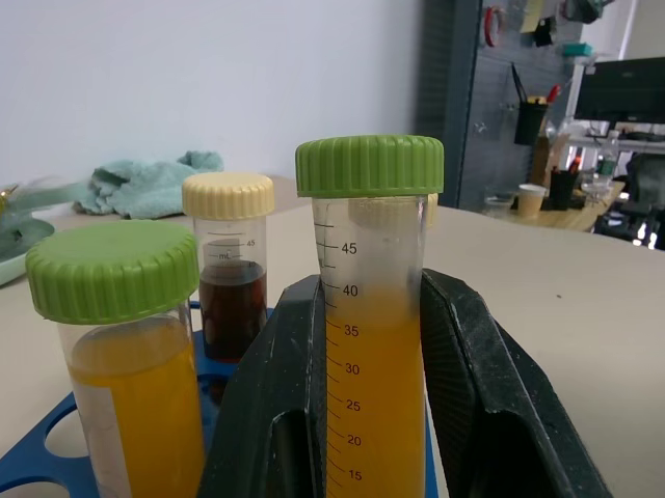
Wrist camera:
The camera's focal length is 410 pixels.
The spot at [423, 374] and the spot at [525, 195] differ in depth, and the closer of them is the spot at [423, 374].
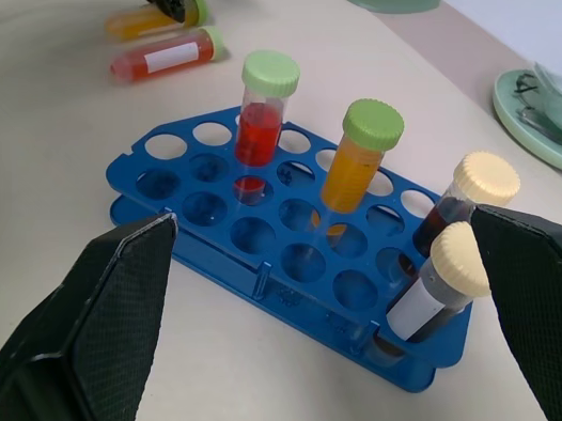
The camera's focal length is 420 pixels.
The labelled cream-capped tube at [441, 283] and the red tube at [262, 123] differ in depth, and the closer of them is the labelled cream-capped tube.
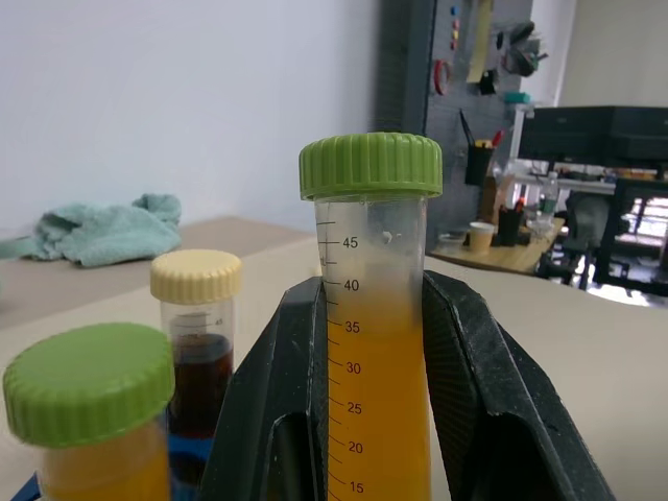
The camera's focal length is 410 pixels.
The spot at [209, 357] and the spot at [144, 385] differ in depth, and the closer of them is the spot at [144, 385].
